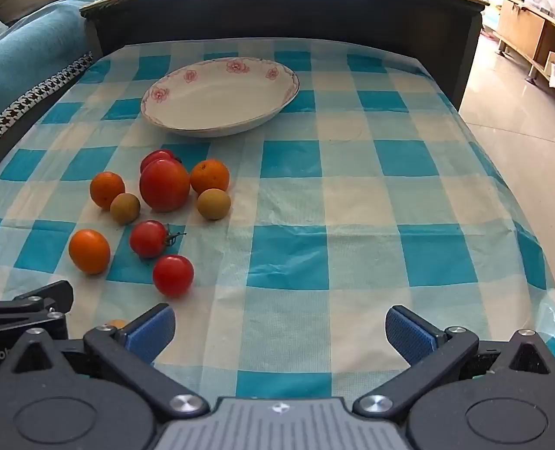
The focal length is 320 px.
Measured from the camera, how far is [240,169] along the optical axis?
0.963ft

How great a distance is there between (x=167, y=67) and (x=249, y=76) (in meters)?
0.16

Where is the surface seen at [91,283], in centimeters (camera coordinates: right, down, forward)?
(-14.3, 4.4, 21.6)

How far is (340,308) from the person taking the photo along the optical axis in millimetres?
201

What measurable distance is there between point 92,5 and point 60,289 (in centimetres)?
46.7

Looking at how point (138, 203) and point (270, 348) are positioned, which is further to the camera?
point (138, 203)

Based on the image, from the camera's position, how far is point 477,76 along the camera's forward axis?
3.672 ft

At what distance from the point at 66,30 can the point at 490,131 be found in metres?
1.13

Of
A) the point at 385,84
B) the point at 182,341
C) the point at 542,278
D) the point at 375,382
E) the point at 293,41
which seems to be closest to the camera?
the point at 375,382

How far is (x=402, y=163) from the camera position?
0.29 metres

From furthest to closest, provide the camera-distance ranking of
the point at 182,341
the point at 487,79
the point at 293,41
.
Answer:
the point at 487,79 > the point at 293,41 > the point at 182,341

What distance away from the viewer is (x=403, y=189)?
26.4 centimetres

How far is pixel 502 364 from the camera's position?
0.201ft

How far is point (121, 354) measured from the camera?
0.07 metres

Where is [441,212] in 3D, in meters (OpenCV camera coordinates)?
(0.136, -0.011, 0.244)

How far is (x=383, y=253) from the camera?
22.4 cm

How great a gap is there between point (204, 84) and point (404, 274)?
33.8 centimetres

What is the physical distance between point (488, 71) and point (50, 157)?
5.477ft

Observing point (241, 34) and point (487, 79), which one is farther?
point (487, 79)

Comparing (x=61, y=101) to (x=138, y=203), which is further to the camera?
(x=61, y=101)

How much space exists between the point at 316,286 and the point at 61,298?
0.16 meters

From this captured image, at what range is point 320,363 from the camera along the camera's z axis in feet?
0.58

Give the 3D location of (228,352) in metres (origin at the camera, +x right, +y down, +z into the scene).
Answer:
(-0.029, 0.077, 0.183)
